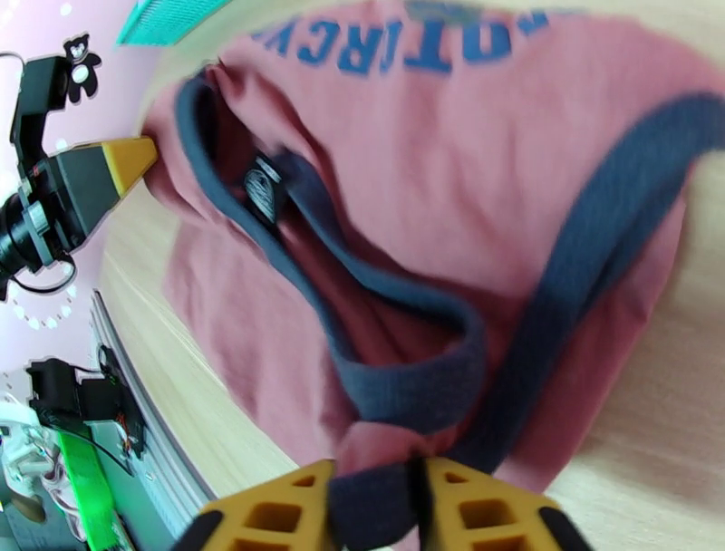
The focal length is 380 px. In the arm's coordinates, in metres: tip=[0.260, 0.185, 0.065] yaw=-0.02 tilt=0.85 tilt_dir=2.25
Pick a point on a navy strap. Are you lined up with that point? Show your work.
Navy strap: pixel (426, 397)
Going straight down, the gripper lands at: (470, 429)
Offset right in the picture ~ 0.010 m, ignoring height (the point only appears left of the landing spot because of the viewpoint)
Offset up in the picture ~ 0.021 m
Picture right, in the arm's axes = (cos(yaw), sin(yaw)) = (cos(-0.02), sin(-0.02)) = (1.000, -0.020)
Picture up, in the arm's axes = (-sin(yaw), cos(yaw)) = (0.020, 1.000)
Move = offset right * picture right + offset up * picture up = 0.010 * (1.000, -0.020) + 0.021 * (0.020, 1.000) = (0.010, 0.021) m
Target = tip + move = (0.260, 0.185) + (0.010, 0.021) = (0.270, 0.206) m
Distance to move = sqrt(0.010**2 + 0.021**2) = 0.023 m
Lined up (within 0.02 m)? 0.023 >= 0.02, so no
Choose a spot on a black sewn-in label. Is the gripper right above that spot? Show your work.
Black sewn-in label: pixel (265, 194)
Going straight down, the gripper lands at: (470, 429)
Offset right in the picture ~ -0.082 m
Offset up in the picture ~ 0.103 m
Picture right, in the arm's axes = (cos(yaw), sin(yaw)) = (cos(-0.02), sin(-0.02)) = (1.000, -0.020)
Picture up, in the arm's axes = (-sin(yaw), cos(yaw)) = (0.020, 1.000)
Move = offset right * picture right + offset up * picture up = -0.082 * (1.000, -0.020) + 0.103 * (0.020, 1.000) = (-0.080, 0.105) m
Target = tip + move = (0.260, 0.185) + (-0.080, 0.105) = (0.180, 0.290) m
Distance to move = sqrt((-0.080)**2 + 0.105**2) = 0.132 m
Lined up (within 0.02 m)? 0.132 >= 0.02, so no
